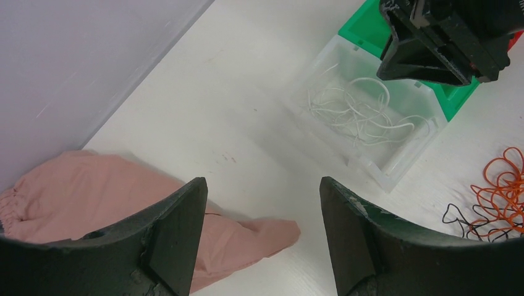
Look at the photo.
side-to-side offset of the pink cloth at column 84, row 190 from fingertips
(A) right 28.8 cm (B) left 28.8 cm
(B)
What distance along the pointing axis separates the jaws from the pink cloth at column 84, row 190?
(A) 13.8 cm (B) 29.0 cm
(A)
